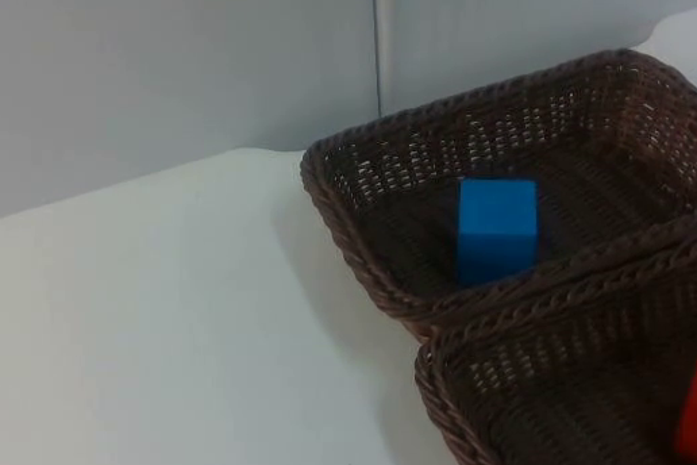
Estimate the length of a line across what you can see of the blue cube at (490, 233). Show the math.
Actual size ~ 4.9 cm
Endpoints: (458, 233), (536, 233)
Size in pixels = 536 - 458 = 78 px
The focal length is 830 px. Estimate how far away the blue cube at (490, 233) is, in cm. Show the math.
Depth = focal length * actual size / size in pixels = 830 * 4.9 / 78 = 52.1 cm
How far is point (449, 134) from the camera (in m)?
0.62
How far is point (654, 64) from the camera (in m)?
0.63
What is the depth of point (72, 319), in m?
0.60
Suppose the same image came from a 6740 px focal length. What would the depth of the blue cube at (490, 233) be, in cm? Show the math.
Depth = focal length * actual size / size in pixels = 6740 * 4.9 / 78 = 423.4 cm
